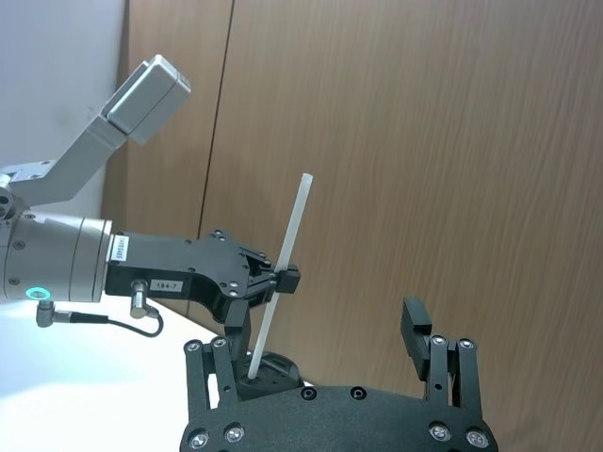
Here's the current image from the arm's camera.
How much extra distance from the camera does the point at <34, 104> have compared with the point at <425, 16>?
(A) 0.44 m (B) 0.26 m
(B)
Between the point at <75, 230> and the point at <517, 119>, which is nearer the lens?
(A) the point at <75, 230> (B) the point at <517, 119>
(A)
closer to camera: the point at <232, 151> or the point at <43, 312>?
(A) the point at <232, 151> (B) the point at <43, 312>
(B)
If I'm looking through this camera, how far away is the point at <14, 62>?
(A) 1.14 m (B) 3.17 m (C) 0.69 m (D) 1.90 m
(C)
